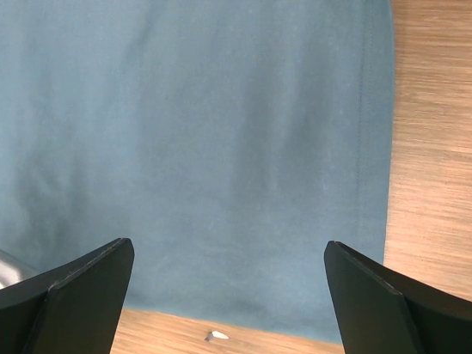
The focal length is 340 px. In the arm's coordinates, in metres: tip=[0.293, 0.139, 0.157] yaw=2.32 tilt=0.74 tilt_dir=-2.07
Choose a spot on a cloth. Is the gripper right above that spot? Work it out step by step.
Cloth: at (215, 132)
Spot straight below the gripper: (275, 198)
Gap right in the image: about -0.052 m
Gap up in the image: about 0.054 m
Image right, in the arm's axes = (cos(yaw), sin(yaw)) = (cos(2.32), sin(2.32)) = (-0.681, 0.732)
Image up, in the arm's axes = (-sin(yaw), cos(yaw)) = (-0.732, -0.681)
Move = gap right * image right + gap up * image up = -0.052 * (-0.681, 0.732) + 0.054 * (-0.732, -0.681) = (-0.004, -0.075) m
New position = tip + move = (0.293, 0.139) + (-0.004, -0.075) = (0.289, 0.064) m
Distance to move = sqrt((-0.004)^2 + (-0.075)^2) = 0.075 m
Lined up (within 0.02 m)? 0.075 >= 0.02, so no
